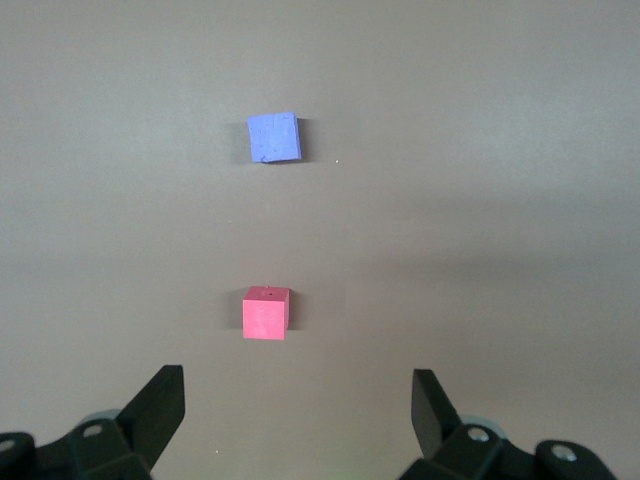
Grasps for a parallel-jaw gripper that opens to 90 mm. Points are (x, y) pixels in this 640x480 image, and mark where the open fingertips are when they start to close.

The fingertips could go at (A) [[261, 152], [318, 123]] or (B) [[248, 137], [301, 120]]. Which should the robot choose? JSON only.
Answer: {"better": "B", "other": "finger_hits_object"}

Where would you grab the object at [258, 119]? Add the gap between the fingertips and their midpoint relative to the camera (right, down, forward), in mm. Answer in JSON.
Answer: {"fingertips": [[246, 142], [307, 136]], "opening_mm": 85, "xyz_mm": [-63, -145, 533]}

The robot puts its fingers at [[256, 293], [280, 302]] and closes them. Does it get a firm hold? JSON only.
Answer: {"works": false, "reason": "too_narrow"}

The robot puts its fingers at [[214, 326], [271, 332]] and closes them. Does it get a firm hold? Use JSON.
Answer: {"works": false, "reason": "finger_hits_object"}

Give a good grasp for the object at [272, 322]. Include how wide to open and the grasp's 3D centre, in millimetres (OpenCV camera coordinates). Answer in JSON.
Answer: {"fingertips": [[240, 310], [293, 312]], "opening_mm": 79, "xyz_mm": [-85, 102, 585]}

